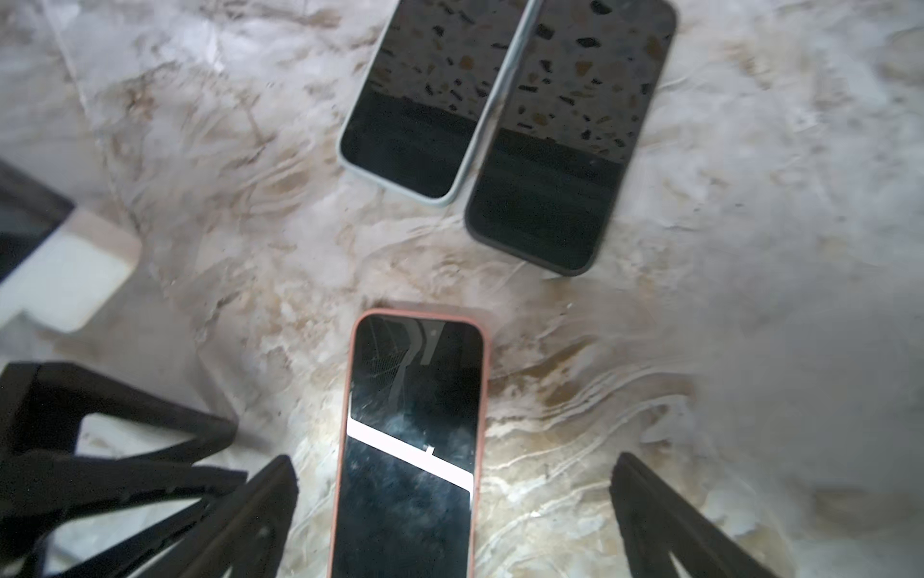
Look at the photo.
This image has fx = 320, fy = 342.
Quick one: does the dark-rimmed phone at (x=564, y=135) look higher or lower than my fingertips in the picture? higher
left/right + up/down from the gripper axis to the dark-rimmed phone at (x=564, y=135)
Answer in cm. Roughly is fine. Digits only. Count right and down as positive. (6, -8)
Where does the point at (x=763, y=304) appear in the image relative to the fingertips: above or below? above
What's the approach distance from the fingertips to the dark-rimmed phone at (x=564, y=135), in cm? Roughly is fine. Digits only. 13
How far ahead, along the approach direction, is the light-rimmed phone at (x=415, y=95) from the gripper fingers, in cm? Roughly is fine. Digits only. 15
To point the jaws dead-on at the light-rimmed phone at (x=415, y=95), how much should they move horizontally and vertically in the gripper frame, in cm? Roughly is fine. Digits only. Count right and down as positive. (-2, -10)
